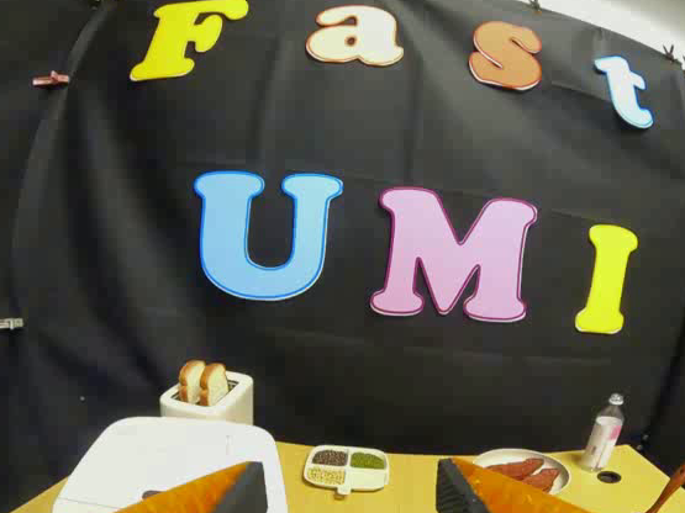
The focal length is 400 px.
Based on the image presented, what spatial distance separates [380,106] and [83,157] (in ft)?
2.508

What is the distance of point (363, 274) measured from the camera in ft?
2.730

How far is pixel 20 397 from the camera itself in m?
0.682

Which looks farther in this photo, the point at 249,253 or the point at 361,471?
the point at 249,253

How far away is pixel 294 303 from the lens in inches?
32.63

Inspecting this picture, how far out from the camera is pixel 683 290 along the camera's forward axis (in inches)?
30.42

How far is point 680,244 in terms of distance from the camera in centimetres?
78.3

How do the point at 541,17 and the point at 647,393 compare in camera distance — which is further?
the point at 541,17

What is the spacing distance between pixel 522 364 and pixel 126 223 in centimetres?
99.2

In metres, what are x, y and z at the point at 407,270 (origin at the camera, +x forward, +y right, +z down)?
(0.828, 0.139, 0.033)

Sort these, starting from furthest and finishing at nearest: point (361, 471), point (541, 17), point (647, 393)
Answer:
point (541, 17) > point (647, 393) > point (361, 471)

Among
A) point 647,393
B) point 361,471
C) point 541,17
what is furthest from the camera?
point 541,17

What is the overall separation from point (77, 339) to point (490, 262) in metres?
1.003

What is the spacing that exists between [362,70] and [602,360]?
3.245 ft

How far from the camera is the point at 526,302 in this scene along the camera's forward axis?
2.627ft

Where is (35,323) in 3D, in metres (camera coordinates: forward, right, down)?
(0.763, -0.780, 0.173)

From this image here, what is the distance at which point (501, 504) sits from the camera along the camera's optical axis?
0.293ft

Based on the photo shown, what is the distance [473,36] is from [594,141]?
1.437 ft

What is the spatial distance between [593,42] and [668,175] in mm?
493

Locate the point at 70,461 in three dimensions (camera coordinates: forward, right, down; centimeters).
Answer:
(72.0, -72.6, 59.4)

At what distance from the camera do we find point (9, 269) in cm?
73.0

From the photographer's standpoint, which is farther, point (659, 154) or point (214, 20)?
point (214, 20)

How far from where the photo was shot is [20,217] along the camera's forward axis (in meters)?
0.764
